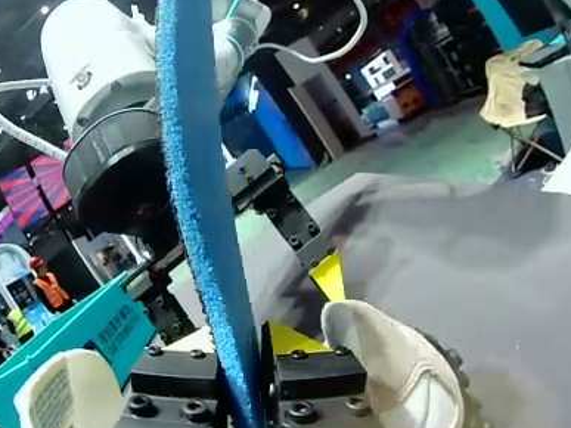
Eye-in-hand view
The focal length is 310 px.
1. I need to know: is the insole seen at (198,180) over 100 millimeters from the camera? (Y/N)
N
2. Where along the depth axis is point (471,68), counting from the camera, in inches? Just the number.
149.4
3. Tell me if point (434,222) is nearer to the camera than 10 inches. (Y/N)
N
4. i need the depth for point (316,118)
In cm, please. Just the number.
590.3
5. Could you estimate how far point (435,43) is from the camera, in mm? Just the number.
4081
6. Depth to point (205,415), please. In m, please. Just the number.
0.064
